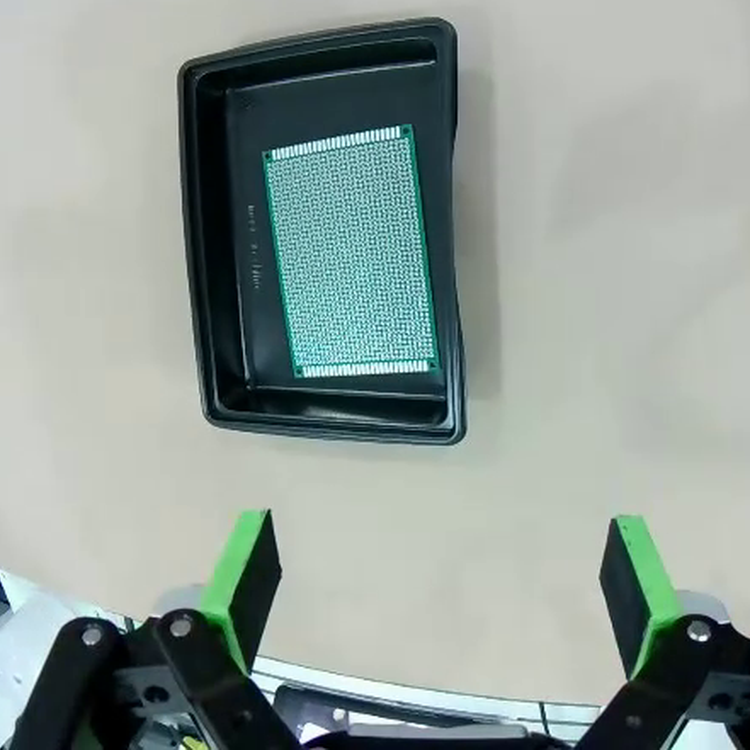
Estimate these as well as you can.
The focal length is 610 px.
how big is the board lengthwise
Tell me briefly. Answer: 12.0 centimeters or so.
Estimate the distance from the camera to the board. Answer in a sentence. Answer: The board sits about 29.6 centimeters away.
